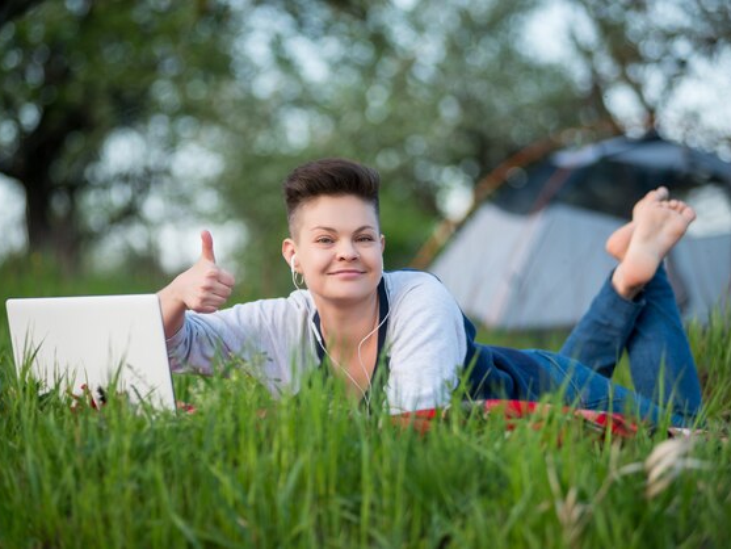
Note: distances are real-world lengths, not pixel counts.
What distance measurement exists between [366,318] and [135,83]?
10353 mm

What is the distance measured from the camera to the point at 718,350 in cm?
368

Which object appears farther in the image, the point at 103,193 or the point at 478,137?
the point at 478,137

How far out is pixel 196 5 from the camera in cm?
958

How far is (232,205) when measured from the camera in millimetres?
18573

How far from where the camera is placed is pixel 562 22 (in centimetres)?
1569

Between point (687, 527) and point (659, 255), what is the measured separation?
1664 millimetres

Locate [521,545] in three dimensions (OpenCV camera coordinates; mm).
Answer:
(277, 481, 1669)

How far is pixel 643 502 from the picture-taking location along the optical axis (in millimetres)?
1775

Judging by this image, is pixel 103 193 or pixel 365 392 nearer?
pixel 365 392

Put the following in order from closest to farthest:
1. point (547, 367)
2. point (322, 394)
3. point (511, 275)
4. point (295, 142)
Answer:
point (322, 394) < point (547, 367) < point (511, 275) < point (295, 142)

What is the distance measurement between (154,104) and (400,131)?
17.1 feet

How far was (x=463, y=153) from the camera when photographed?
1866 centimetres

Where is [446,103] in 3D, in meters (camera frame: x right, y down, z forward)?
(1.60, -3.37, 18.45)

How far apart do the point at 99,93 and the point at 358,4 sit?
5.03 metres

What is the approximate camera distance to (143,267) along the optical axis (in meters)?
7.95

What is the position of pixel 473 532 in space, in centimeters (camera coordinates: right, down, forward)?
(19, 46, 167)

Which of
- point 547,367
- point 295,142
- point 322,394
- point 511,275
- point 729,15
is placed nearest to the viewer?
point 322,394

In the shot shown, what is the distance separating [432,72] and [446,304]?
647 inches

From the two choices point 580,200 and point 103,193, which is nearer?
point 580,200

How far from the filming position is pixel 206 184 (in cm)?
1836

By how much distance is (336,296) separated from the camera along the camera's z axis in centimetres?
258

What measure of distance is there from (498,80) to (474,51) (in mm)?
855
